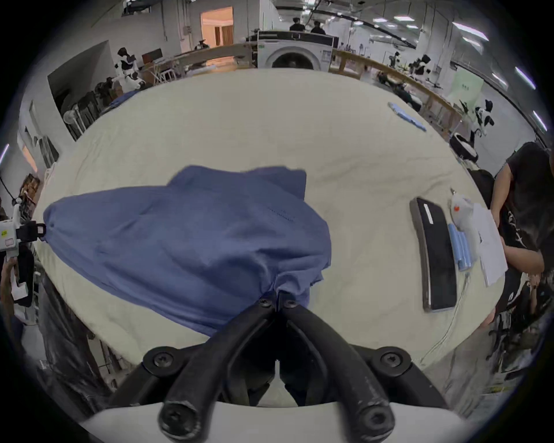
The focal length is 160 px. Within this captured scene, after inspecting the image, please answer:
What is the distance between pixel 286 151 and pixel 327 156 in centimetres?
6.1

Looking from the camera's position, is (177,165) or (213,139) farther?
(213,139)

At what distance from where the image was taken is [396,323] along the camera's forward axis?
115 millimetres

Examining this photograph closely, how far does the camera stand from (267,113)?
285 millimetres

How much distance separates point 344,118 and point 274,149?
0.21m

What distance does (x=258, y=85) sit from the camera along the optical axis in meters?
0.41

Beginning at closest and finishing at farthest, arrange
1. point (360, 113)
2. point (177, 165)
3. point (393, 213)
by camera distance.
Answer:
point (393, 213)
point (177, 165)
point (360, 113)

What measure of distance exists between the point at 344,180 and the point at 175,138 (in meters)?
0.30

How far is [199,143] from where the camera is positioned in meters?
0.23

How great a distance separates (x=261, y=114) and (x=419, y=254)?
1.163 feet

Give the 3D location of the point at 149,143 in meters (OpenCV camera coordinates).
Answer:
(-0.259, -0.158, 0.241)

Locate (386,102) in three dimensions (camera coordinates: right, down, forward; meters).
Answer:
(0.449, -0.490, 0.456)

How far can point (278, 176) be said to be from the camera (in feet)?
0.66

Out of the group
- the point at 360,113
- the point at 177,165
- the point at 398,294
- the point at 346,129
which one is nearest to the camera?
the point at 398,294

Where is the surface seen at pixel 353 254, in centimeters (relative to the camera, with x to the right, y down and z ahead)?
(7.6, 3.3, 15.0)

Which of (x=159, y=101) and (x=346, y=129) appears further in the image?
(x=159, y=101)

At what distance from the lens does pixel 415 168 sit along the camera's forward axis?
231 mm

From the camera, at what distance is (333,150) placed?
0.23m

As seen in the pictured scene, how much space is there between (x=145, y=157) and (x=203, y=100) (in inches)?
10.00

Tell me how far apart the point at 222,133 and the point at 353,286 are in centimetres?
28.7

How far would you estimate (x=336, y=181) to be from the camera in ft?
0.64

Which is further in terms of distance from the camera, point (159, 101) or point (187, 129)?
point (159, 101)

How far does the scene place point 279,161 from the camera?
0.21 m
